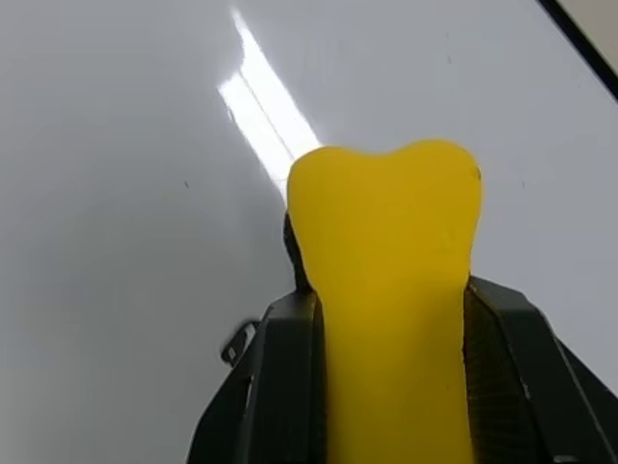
Input: Please report the distance between the lens and pixel (276, 317). Report lengths in mm. No need to be exact. Spell it out.
Output: Eighty-four millimetres
Input: What's the distance to pixel (398, 343) from the camera position (mm)? No need to be exact. Spell it out.
Output: Eighty-nine millimetres
Input: What distance separates pixel (169, 78) from the camera (mm)? No need to be exact. Spell it out.
Output: One hundred forty-nine millimetres
Input: What's the camera's distance to pixel (518, 6) (mm)? No need to be exact. Spell it out.
Output: One hundred fifty-one millimetres
Input: How long would a straight line from pixel (467, 437) to pixel (518, 6) be (mm)? No need to be exact. Spell it out.
Output: One hundred sixteen millimetres
